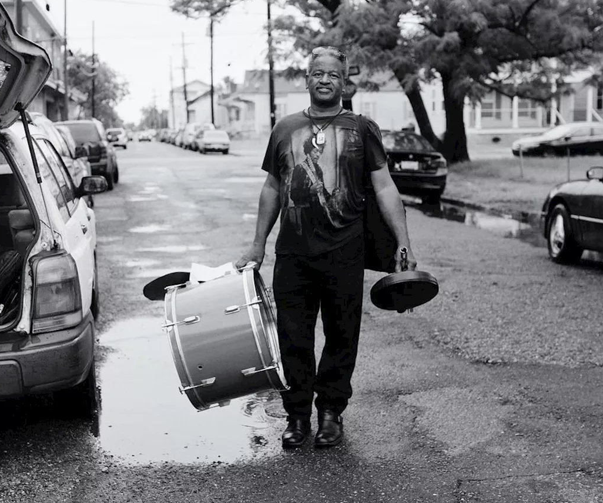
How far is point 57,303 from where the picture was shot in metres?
4.36

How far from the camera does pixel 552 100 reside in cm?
2693

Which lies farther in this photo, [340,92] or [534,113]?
[534,113]

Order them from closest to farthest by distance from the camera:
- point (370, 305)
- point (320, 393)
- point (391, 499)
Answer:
point (391, 499)
point (320, 393)
point (370, 305)

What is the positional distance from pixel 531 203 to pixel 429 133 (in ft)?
35.5

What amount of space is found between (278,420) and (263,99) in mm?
68074

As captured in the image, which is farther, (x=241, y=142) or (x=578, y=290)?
(x=241, y=142)

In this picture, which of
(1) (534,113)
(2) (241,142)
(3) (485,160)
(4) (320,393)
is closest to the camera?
(4) (320,393)

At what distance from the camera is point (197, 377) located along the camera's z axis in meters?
3.97

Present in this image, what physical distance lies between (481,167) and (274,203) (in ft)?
67.1

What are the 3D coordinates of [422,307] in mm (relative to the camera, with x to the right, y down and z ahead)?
(1000, 464, 7415)

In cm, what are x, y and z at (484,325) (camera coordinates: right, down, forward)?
(137, 55, 674)

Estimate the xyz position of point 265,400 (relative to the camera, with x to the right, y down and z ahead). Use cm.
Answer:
(-20, 84, 513)

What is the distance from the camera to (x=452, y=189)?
1905cm

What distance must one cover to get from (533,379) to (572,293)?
281 centimetres

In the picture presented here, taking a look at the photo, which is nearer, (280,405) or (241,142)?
(280,405)

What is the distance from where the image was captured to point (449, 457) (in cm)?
417

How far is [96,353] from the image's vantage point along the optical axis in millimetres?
6198

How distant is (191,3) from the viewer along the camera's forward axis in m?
26.1

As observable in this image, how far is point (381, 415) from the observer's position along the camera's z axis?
4770 millimetres

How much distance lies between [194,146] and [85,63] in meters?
33.9

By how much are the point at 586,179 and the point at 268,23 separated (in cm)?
1746

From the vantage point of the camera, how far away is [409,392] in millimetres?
5169
